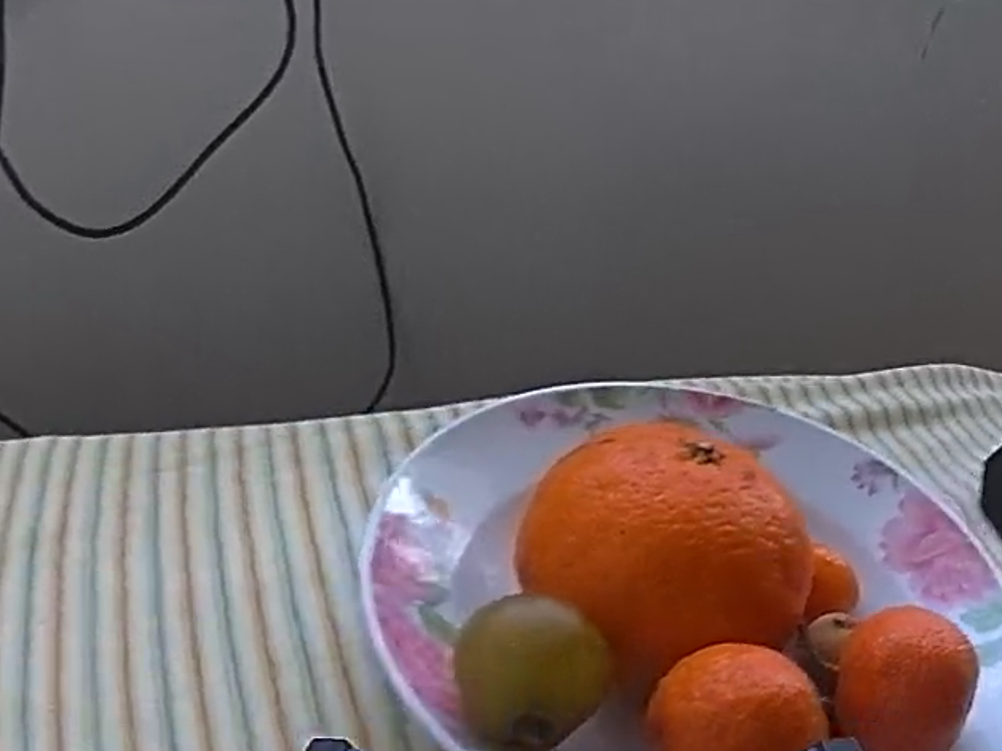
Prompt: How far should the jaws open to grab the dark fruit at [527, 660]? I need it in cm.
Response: 3.3 centimeters

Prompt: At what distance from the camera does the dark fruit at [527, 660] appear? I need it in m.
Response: 0.199 meters

